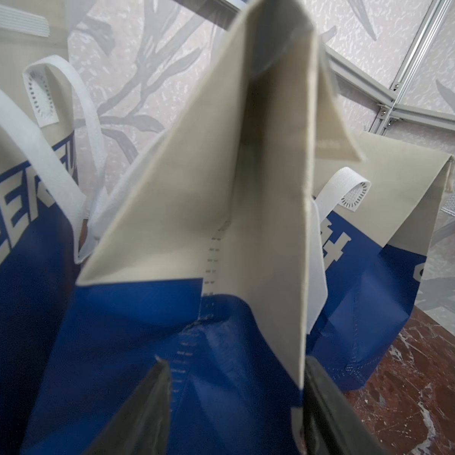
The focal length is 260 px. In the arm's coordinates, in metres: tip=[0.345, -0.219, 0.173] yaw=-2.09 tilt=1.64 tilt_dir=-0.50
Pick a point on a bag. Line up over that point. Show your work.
Bag: at (375, 240)
Spot straight below the gripper: below the picture
Gap right in the picture ≈ 0.115 m
Gap up in the picture ≈ 0.125 m
Picture right, in the arm's axes = (cos(yaw), sin(yaw)) = (cos(-2.09), sin(-2.09)) = (-0.496, -0.868)
Picture up, in the arm's axes = (-sin(yaw), cos(yaw)) = (0.868, -0.496)
Move = gap right · picture right + gap up · picture up = 0.115 · (-0.496, -0.868) + 0.125 · (0.868, -0.496) = (0.051, -0.162) m
Target = tip + move = (0.345, -0.219) + (0.051, -0.162) = (0.396, -0.381) m
Length of the move = √(0.051² + (-0.162)²) = 0.170 m
Lined up already (within 0.02 m)? 0.170 ≥ 0.02, so no
